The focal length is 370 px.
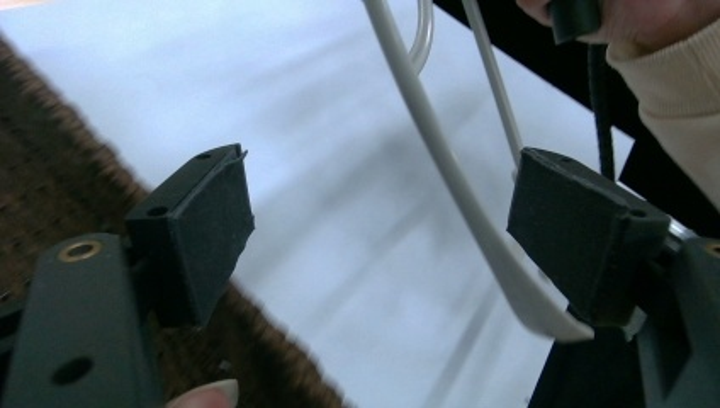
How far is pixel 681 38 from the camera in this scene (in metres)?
0.21

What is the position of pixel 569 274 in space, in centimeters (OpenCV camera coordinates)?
(4.9, 1.7, 8.5)

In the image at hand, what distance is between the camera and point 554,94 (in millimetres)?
515

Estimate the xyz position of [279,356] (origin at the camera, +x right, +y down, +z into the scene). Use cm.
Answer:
(-2.3, 4.4, 10.5)

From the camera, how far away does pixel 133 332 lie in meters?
0.05

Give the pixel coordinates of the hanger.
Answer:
[459,196]

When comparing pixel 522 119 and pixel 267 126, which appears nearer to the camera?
pixel 267 126

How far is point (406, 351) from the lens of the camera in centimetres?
23.8

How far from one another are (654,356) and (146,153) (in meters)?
0.30

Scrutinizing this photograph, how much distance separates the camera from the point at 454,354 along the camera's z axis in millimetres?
247

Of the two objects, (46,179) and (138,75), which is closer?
(46,179)

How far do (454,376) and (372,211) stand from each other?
132 mm

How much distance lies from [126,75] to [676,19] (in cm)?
38.2

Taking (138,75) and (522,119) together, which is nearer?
(138,75)

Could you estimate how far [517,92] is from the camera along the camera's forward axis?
48.5cm

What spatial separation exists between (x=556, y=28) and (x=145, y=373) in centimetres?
26.0

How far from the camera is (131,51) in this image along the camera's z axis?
0.32m

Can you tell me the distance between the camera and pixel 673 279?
6.6 centimetres
